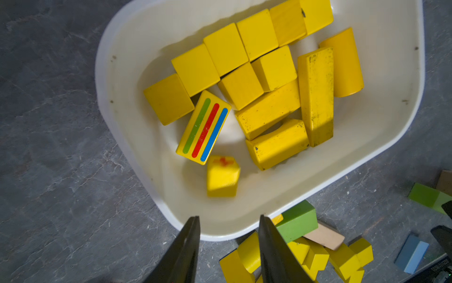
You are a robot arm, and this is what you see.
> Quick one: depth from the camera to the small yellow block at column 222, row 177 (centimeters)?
It's 14.8 cm away.
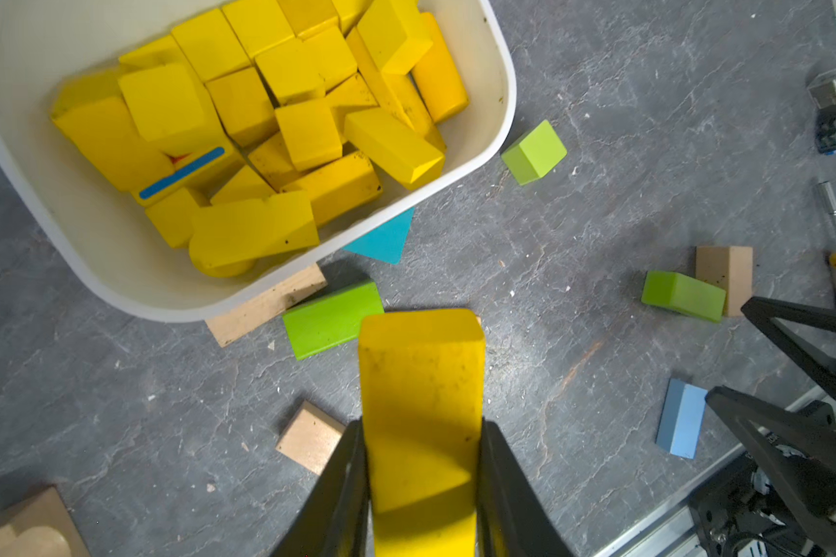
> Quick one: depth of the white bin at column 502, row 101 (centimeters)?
It's 19.6 cm away.
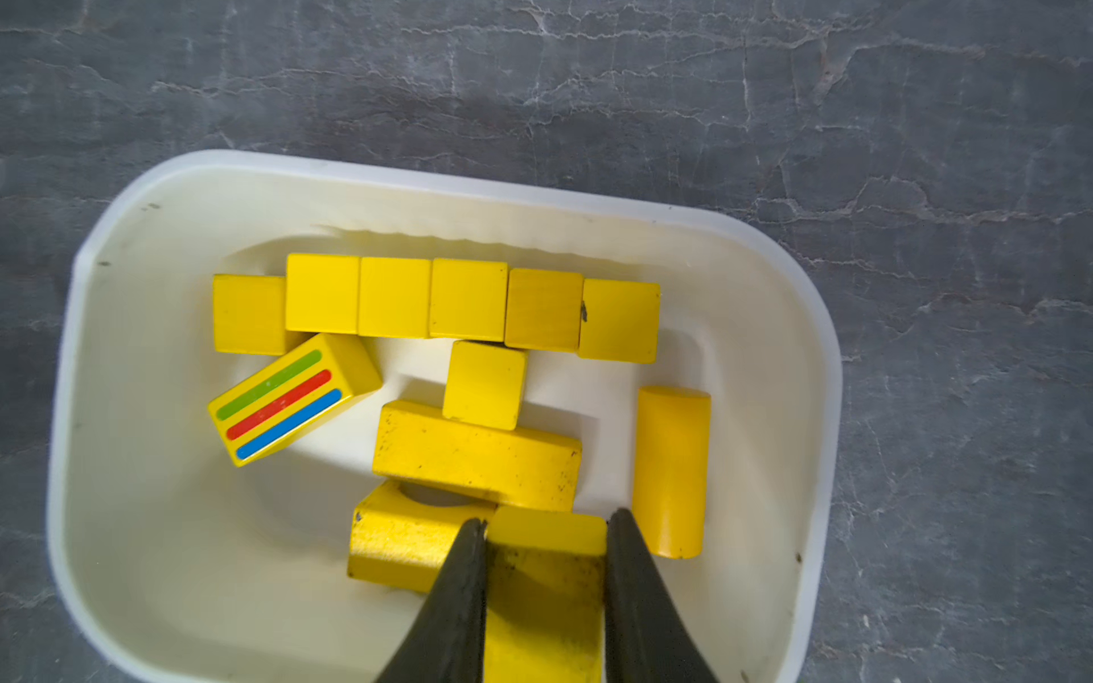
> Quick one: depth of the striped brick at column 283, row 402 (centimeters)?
It's 15.7 cm away.
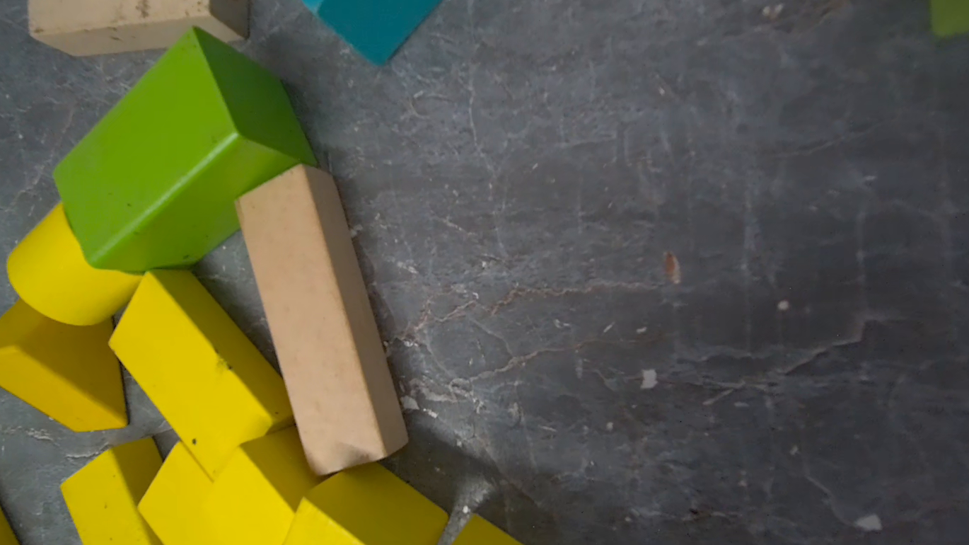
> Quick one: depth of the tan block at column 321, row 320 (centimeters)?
It's 12.6 cm away.
